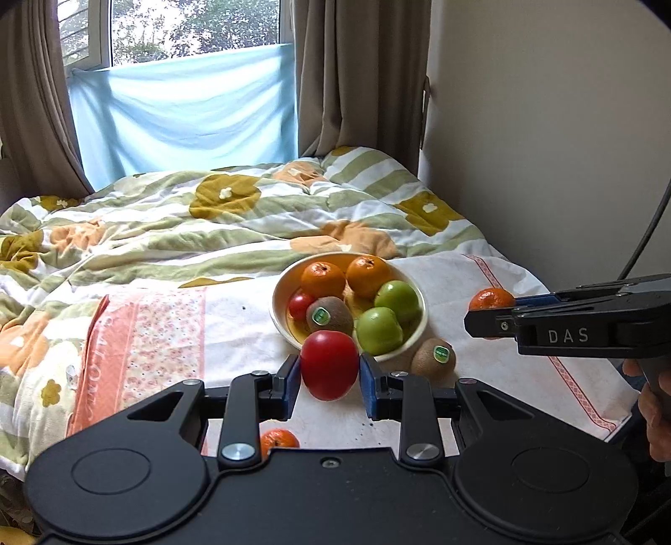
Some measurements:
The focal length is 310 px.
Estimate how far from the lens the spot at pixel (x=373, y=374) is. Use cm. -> That's 11.8 centimetres.
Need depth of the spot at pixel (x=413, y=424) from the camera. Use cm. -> About 7.3 centimetres from the camera.
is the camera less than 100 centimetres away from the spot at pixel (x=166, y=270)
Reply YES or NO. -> YES
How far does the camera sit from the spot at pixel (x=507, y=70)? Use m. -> The depth is 0.761 metres.
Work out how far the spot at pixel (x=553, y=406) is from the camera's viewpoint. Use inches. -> Close to 11.8 inches.
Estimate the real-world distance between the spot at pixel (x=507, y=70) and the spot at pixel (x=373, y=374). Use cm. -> Looks like 120.0 centimetres.
